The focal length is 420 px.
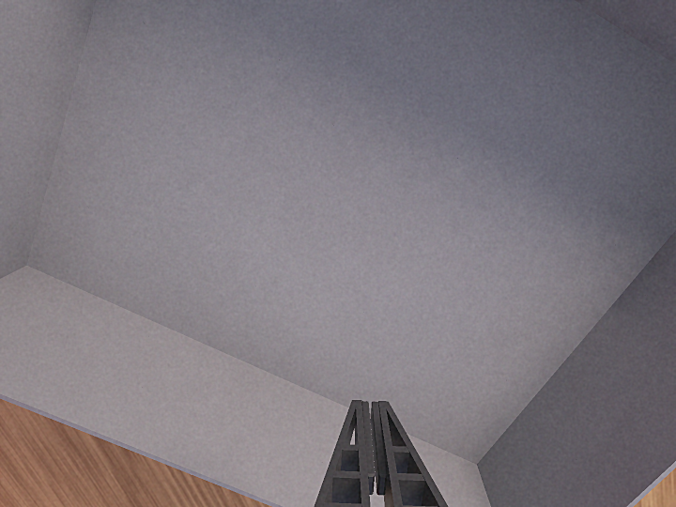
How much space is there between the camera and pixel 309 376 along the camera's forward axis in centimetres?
26.5

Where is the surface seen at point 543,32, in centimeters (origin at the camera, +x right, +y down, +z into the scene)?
(9.6, -10.3, 19.4)

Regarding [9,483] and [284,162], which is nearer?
[284,162]

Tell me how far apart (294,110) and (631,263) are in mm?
202

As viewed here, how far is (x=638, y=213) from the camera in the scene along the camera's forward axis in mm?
221

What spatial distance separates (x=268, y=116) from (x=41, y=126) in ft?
0.356

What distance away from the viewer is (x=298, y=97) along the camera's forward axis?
0.207 metres

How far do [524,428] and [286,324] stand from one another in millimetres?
162

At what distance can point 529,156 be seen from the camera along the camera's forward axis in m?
0.213

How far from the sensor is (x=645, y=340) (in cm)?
21.1

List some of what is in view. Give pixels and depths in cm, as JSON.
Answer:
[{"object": "bin", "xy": [347, 237], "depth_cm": 23.2}]

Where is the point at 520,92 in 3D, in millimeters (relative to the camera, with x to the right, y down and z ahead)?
(89, -79, 203)

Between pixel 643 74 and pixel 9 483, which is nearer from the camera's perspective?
pixel 643 74

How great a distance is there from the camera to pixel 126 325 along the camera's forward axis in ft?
0.792

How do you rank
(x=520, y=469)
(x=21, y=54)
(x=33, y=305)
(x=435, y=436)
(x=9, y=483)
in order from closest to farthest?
(x=21, y=54), (x=33, y=305), (x=520, y=469), (x=435, y=436), (x=9, y=483)

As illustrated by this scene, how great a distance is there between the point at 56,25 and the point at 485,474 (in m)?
0.340

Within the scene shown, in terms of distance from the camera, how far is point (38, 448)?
0.979 ft

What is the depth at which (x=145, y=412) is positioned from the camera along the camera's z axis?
0.649ft
